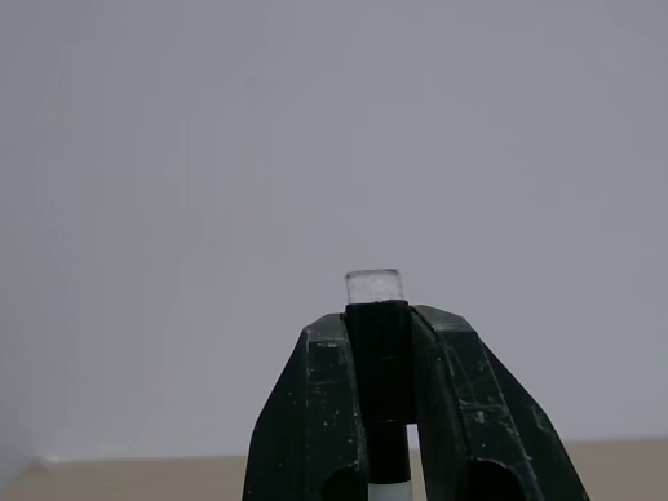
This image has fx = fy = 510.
What's the straight distance from the spot at <315, 337> over to the black-capped marker located at <380, 386>? [mm]
about 17 mm

What's the straight distance from the spot at <383, 357> over to the spot at <350, 357>? [mm]
about 16 mm

What's the straight distance from the spot at <319, 402> over to the spot at <461, 443>? [mm]
about 19 mm

